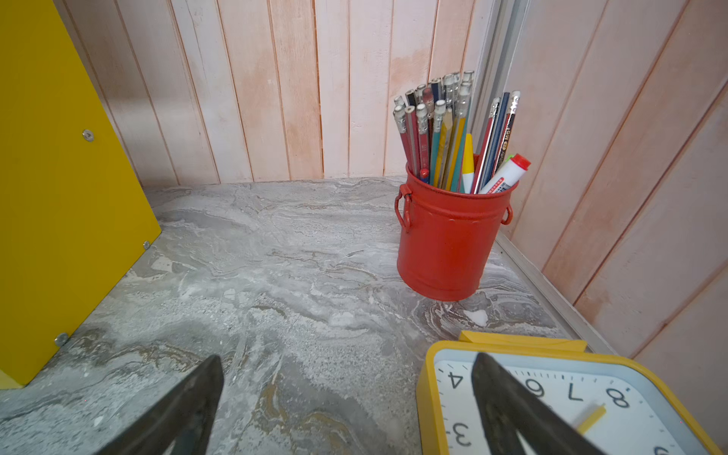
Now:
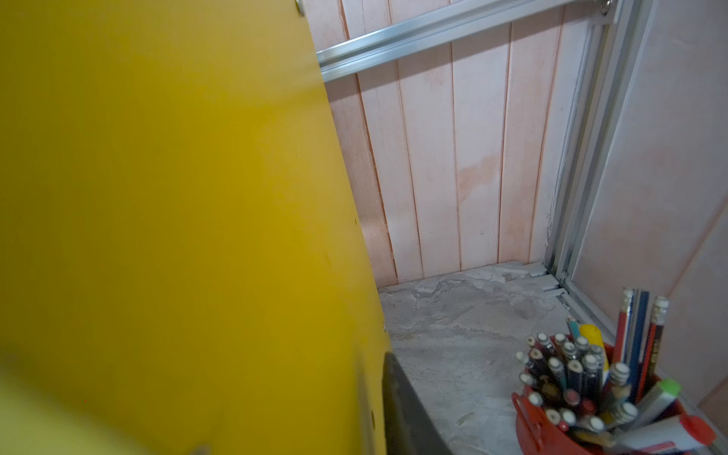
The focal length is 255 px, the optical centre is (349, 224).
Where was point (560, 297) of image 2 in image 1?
hidden
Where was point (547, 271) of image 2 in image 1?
hidden
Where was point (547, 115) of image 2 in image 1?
[469, 21]
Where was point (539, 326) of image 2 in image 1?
hidden
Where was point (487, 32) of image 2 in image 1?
out of view
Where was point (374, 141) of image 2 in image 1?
out of view
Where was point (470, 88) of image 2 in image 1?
out of view
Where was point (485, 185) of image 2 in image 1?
[413, 83]
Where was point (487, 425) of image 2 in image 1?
[373, 257]
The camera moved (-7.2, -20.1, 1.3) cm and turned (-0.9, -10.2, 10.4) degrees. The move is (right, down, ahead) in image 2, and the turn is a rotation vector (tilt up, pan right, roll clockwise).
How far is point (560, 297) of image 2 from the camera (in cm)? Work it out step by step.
Same point in image 1: hidden, so can't triangulate
Depth by eye ≈ 42.3 cm
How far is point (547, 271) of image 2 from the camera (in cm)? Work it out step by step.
Same point in image 1: hidden, so can't triangulate
Depth by eye ≈ 47.1 cm
